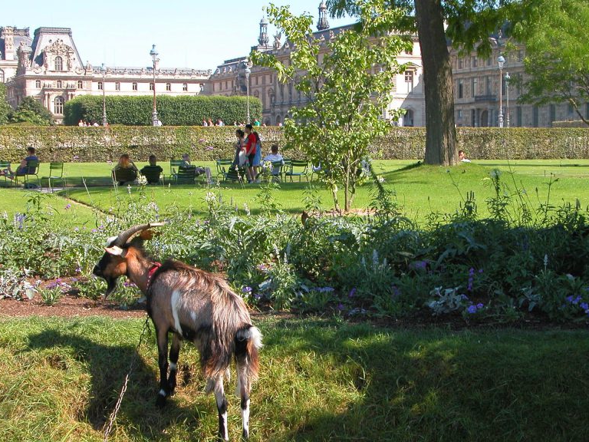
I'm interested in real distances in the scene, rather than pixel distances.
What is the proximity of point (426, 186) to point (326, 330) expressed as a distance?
11.7 m

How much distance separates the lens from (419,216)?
11119 millimetres

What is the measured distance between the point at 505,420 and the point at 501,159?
3971 cm

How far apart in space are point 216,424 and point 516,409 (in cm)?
186

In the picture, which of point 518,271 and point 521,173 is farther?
point 521,173

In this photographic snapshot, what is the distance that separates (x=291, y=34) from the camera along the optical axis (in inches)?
483

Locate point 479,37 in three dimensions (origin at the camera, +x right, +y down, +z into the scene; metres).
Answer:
(4.70, -4.64, 20.74)

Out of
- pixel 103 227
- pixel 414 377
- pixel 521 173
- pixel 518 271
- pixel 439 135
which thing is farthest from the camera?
pixel 521 173

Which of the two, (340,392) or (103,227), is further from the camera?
(103,227)

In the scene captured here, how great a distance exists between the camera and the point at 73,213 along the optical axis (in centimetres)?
1120

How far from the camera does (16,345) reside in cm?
583

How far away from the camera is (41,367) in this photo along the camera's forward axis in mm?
5658

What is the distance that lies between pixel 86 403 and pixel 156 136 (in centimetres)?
3520

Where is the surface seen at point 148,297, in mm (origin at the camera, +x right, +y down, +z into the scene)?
(-882, 461, 5011)

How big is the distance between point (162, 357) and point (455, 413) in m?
1.84

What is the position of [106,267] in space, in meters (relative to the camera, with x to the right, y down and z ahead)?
(-1.18, 0.29, 5.22)

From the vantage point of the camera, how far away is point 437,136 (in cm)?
1939

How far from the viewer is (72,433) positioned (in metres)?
5.29

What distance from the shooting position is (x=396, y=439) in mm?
5024

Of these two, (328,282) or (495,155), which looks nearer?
(328,282)

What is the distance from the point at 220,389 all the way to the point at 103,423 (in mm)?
1157

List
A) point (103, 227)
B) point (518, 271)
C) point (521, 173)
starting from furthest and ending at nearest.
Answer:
point (521, 173) → point (103, 227) → point (518, 271)

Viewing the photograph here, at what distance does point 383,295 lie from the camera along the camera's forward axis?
6.46 metres
